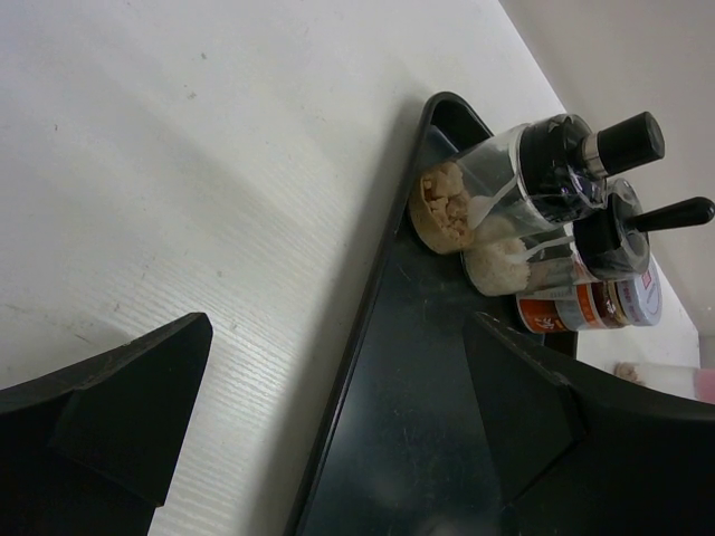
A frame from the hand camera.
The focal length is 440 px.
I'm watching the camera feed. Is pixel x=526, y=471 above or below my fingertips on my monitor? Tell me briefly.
Pixel x=526, y=471 appears below the fingertips in the photo.
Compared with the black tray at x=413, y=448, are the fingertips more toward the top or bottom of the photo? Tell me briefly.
The fingertips are nearer the top of the photo than the black tray at x=413, y=448.
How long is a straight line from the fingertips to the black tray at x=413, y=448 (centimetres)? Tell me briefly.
It measures 15.3 centimetres.
